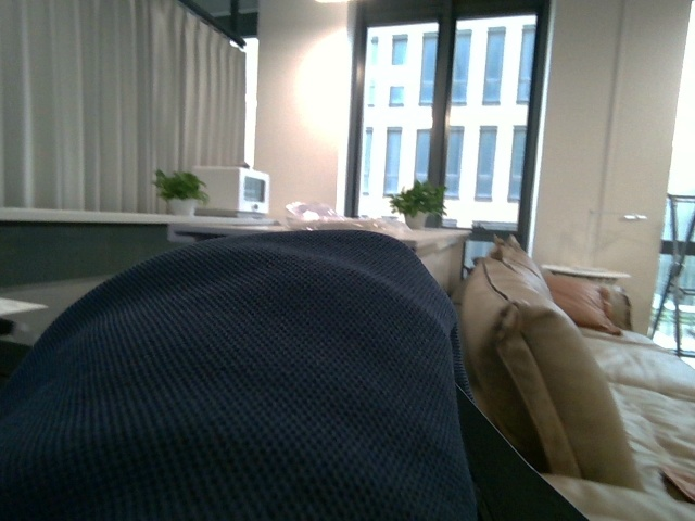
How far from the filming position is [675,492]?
72.2 cm

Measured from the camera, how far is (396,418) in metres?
0.06

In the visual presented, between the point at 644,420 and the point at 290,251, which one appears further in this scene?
the point at 644,420

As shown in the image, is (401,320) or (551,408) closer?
(401,320)

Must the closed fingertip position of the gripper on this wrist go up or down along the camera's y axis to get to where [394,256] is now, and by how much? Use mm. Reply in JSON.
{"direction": "up", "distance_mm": 24}

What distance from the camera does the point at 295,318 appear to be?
2.71 inches

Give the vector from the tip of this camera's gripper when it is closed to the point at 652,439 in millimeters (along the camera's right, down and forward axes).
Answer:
(656, 356, 833)

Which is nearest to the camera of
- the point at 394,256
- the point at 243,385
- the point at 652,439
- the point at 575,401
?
the point at 243,385

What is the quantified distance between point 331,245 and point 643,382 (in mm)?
1569

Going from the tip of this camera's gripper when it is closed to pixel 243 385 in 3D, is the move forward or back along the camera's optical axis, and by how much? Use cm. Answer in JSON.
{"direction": "back", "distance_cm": 3.9}

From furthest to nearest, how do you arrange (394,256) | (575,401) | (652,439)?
(652,439) > (575,401) > (394,256)

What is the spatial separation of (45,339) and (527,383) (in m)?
0.59

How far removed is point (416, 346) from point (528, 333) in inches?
21.92

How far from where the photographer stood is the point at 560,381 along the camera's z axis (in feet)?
1.87

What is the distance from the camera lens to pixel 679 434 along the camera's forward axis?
96.2 centimetres

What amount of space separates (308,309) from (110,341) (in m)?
0.03

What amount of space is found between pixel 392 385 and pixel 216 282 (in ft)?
0.11

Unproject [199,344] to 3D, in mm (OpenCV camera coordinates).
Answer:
(-22, 12, 65)

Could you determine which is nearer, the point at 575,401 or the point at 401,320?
the point at 401,320

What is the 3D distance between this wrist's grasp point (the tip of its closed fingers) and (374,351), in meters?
0.03

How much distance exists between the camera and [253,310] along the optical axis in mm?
69

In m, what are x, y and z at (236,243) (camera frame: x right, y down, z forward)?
(-0.021, -0.004, 0.083)

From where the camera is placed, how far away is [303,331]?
0.07 m

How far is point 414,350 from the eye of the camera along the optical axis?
0.07m

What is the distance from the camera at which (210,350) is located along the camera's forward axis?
6.4 cm

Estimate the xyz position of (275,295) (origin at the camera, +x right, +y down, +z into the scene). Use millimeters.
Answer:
(-12, 5, 72)
